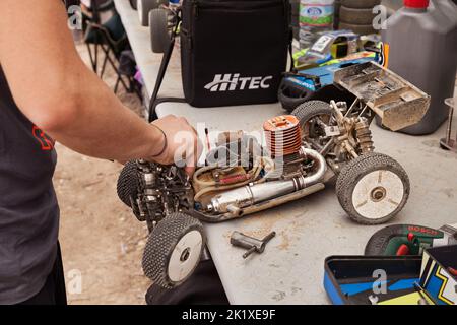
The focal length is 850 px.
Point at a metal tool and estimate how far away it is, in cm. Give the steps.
Location: (251, 243)
Opposite edges: (231, 242), (267, 243)
Apparent span = sqrt((267 - 231)^2 + (243 - 242)^2) = 36 px
Physical span: about 5.0 cm
Distance = focal length * physical span / apparent span = 850 * 5.0 / 36 = 118.1 cm
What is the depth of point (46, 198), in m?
1.131
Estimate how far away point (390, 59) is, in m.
1.423
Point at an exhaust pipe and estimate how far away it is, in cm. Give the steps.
Location: (267, 188)
Opposite edges: (210, 210), (326, 166)
Apparent span = sqrt((326 - 210)^2 + (210 - 166)^2) = 124 px
Physical span: about 17.8 cm
Distance = focal length * physical span / apparent span = 850 * 17.8 / 124 = 122.0 cm
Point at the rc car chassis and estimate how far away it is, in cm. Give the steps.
Location: (276, 171)
Opposite edges: (139, 219), (426, 107)
Apparent span = sqrt((426 - 139)^2 + (219 - 107)^2) = 308 px
Physical span: about 44.4 cm
Distance = focal length * physical span / apparent span = 850 * 44.4 / 308 = 122.5 cm
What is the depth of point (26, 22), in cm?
89.4
